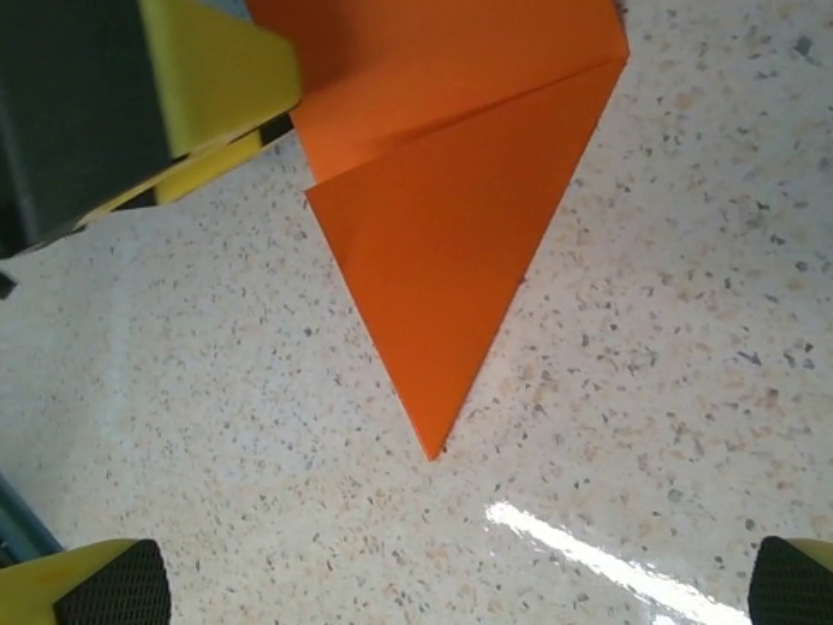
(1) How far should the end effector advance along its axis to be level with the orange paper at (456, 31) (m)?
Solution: 0.127
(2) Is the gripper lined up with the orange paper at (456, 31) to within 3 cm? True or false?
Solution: false
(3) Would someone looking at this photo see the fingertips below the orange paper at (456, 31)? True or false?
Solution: true
